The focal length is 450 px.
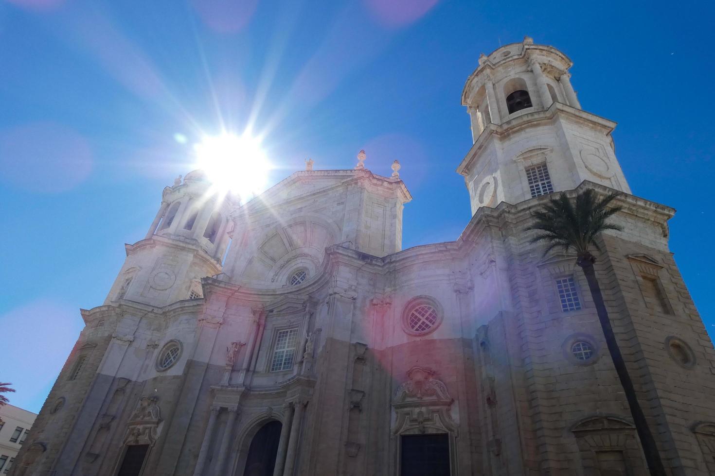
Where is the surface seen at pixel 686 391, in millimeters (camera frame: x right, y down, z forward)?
(9767, 4555, 13227)

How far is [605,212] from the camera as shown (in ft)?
45.4

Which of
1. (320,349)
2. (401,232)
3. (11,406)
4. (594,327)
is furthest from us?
(11,406)

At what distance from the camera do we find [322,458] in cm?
1727

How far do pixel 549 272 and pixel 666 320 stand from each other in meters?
3.86

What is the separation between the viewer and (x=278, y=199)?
31.9 m

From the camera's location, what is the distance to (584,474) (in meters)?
12.6

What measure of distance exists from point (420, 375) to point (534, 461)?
20.5 ft

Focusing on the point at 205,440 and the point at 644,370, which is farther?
the point at 205,440

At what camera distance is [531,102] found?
24562 millimetres

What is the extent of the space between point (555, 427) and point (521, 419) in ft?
3.19

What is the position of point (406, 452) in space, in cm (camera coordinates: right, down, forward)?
(198, 860, 1784)

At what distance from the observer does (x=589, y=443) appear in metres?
12.9

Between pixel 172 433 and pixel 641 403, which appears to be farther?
pixel 172 433

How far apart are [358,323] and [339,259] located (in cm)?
330

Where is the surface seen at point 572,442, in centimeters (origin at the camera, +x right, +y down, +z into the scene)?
(632, 601, 1309)

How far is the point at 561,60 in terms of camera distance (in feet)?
88.1

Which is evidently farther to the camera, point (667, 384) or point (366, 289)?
point (366, 289)

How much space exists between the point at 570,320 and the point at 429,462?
25.3 feet

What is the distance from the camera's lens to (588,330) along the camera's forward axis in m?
14.7

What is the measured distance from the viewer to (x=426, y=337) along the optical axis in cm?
1991

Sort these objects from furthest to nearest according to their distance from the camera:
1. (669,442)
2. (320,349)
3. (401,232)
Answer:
1. (401,232)
2. (320,349)
3. (669,442)

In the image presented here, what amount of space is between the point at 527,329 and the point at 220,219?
3021 cm
